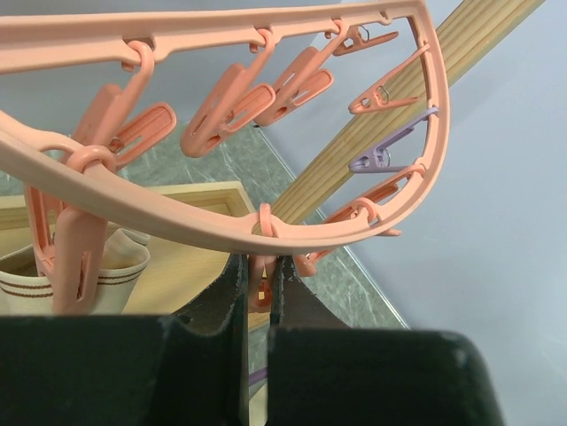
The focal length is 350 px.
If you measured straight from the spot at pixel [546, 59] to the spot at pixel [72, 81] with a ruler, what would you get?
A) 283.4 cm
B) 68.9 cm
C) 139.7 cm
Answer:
B
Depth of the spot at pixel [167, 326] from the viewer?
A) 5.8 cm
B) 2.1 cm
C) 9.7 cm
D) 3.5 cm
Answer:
D
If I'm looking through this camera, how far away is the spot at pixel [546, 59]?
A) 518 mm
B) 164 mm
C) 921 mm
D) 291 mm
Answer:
A
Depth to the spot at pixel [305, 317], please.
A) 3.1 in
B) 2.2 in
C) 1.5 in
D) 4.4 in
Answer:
A
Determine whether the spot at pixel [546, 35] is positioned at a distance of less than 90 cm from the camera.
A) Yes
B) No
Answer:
A
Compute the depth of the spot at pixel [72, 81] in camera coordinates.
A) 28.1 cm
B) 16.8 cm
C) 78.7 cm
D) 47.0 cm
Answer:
D
